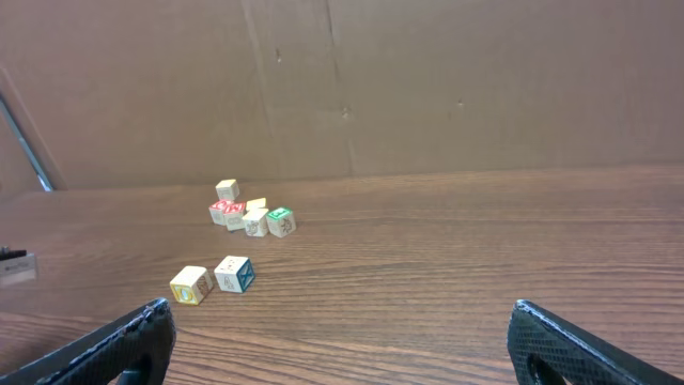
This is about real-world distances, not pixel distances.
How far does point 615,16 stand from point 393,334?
0.50 metres

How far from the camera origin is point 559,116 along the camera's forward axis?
0.52 m

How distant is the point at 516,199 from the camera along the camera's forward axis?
1.614 feet

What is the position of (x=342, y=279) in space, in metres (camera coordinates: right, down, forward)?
(0.004, 0.100, 0.394)

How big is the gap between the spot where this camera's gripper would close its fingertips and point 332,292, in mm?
293

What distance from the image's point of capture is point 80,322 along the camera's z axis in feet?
1.30

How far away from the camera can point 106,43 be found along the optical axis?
2.204 feet

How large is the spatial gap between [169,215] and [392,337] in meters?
0.48

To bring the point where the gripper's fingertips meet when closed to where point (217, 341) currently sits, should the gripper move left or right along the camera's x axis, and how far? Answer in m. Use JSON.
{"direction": "left", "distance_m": 0.120}

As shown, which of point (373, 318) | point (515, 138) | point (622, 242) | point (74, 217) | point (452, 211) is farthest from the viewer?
point (74, 217)

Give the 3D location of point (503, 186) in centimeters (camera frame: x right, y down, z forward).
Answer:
(25.3, -0.7, 53.0)

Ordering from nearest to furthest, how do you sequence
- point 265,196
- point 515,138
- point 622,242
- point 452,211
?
point 622,242
point 452,211
point 515,138
point 265,196

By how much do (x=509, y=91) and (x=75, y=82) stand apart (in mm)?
857

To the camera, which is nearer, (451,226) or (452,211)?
(451,226)

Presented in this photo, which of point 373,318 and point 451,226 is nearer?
point 373,318

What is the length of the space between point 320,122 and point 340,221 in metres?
0.21

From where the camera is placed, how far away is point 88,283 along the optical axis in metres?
0.47

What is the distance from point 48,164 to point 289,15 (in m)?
0.77

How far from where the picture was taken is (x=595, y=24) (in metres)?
0.46

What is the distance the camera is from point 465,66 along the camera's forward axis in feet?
1.73

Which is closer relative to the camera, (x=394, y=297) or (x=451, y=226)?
(x=394, y=297)

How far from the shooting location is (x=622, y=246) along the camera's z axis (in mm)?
371

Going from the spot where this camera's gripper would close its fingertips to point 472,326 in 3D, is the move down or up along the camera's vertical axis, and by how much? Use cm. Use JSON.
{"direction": "down", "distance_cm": 8.6}

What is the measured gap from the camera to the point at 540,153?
1.819 ft

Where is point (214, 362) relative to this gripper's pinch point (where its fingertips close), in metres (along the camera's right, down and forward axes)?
(-0.115, 0.123, 0.224)

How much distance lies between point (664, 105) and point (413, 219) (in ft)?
1.27

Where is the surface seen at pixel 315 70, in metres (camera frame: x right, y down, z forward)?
(-0.039, -0.205, 0.585)
